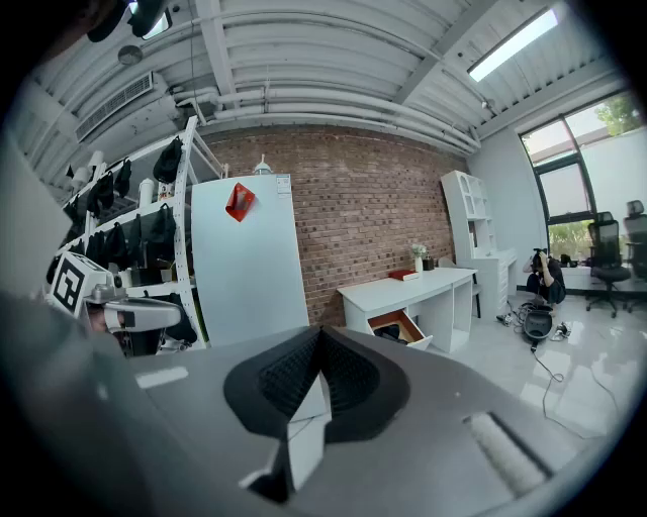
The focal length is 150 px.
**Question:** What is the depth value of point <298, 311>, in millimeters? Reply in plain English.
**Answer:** The z-distance from the camera to point <298, 311> is 716 mm.

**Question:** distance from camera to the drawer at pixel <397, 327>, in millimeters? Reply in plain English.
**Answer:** The camera is separated from the drawer at pixel <397, 327> by 796 mm.

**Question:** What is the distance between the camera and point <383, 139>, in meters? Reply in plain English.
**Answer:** Point <383, 139> appears at a camera distance of 1.617 m.

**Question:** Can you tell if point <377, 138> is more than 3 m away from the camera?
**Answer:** No.

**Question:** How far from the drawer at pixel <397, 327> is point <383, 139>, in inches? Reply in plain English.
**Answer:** The vector from point <383, 139> to the drawer at pixel <397, 327> has a length of 81.8 in.

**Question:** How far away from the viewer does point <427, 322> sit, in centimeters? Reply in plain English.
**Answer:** In camera coordinates, point <427, 322> has a depth of 131.5 cm.

